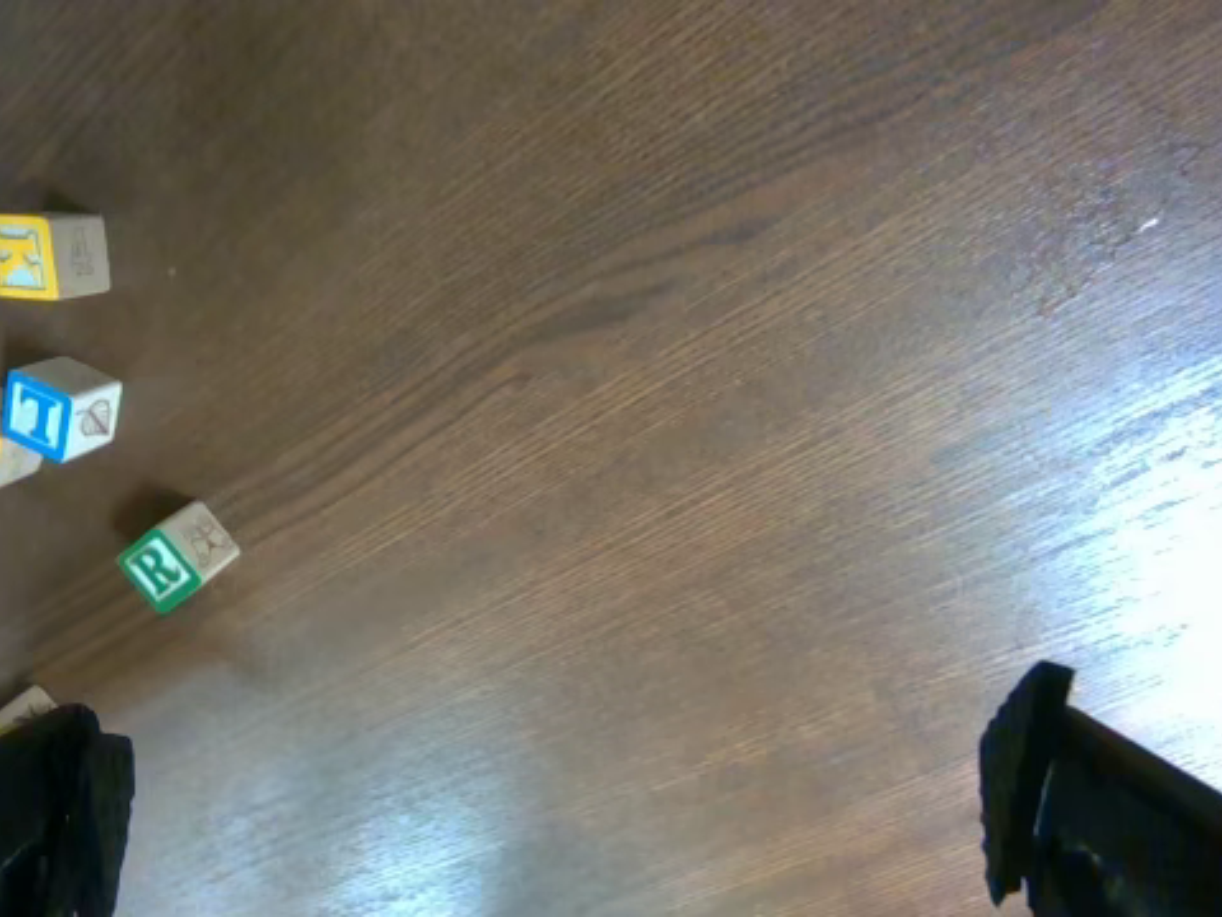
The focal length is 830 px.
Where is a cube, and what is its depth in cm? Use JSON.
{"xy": [184, 551], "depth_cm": 33.9}
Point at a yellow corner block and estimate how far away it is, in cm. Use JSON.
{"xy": [16, 233], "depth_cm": 30.5}
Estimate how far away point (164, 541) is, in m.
0.336
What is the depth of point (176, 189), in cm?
31.8
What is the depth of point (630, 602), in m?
0.330
